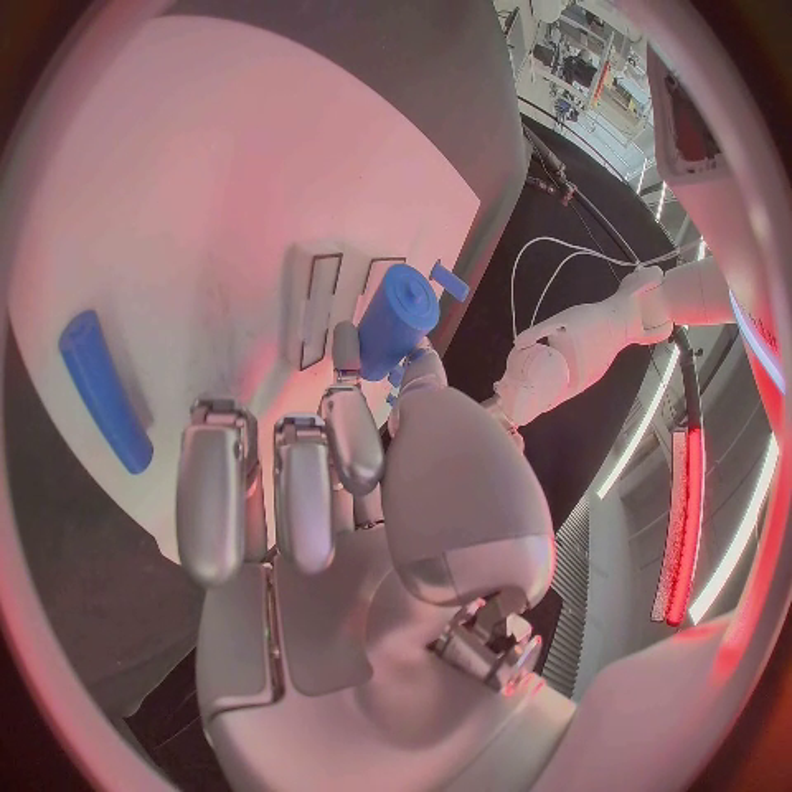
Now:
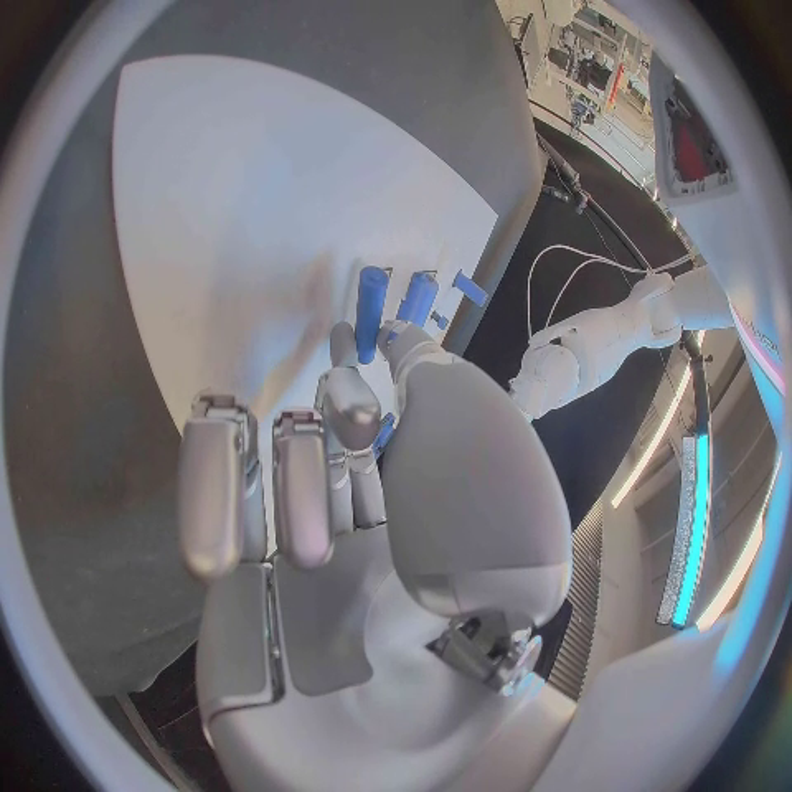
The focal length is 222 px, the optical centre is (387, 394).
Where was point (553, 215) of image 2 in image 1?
[538, 207]
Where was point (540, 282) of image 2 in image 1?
[524, 277]
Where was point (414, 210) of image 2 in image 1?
[377, 184]
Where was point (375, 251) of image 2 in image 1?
[323, 236]
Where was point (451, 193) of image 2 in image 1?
[425, 168]
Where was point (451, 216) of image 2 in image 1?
[426, 197]
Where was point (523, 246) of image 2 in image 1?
[507, 240]
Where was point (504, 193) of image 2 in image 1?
[487, 178]
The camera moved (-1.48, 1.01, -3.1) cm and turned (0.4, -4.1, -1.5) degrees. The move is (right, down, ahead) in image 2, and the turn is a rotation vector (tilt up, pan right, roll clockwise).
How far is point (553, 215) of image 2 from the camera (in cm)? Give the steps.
Match in image 1: (538, 207)
Lens distortion: too large to triangulate
Depth by eye ~ 47.4 cm
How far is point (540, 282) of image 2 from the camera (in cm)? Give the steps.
Match in image 1: (524, 277)
Lens distortion: too large to triangulate
Depth by eye ~ 54.9 cm
